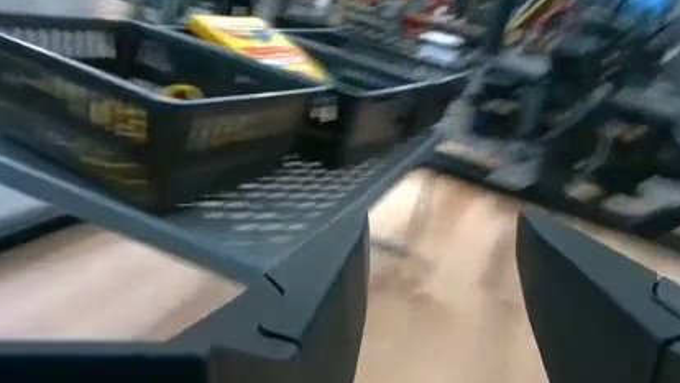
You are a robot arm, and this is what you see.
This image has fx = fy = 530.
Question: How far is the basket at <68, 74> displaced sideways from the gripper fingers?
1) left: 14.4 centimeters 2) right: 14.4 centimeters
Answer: 1

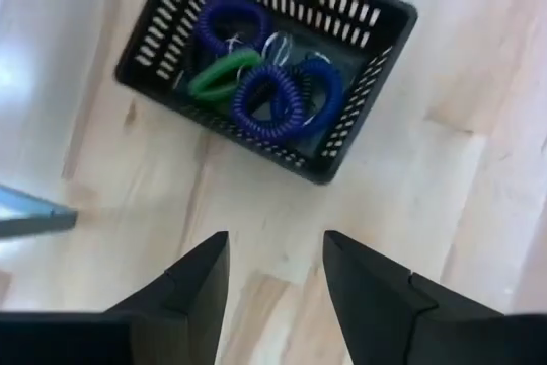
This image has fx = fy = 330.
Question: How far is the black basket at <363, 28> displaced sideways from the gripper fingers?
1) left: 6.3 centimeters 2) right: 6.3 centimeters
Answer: 2

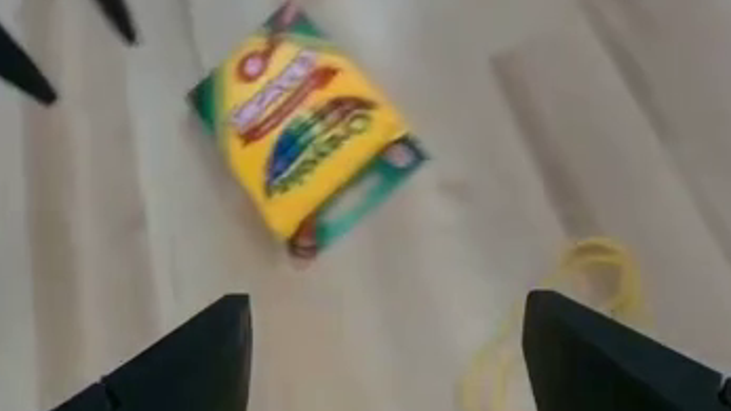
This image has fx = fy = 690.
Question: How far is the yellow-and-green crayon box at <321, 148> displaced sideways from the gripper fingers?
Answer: Left: 1.8 centimeters

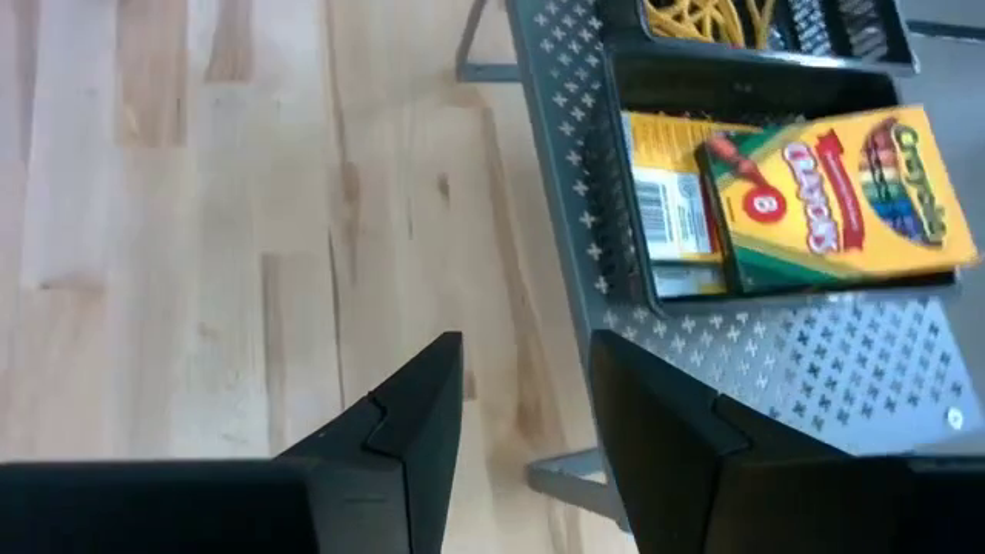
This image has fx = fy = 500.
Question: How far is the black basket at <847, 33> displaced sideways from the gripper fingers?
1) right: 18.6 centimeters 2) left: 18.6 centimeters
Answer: 1

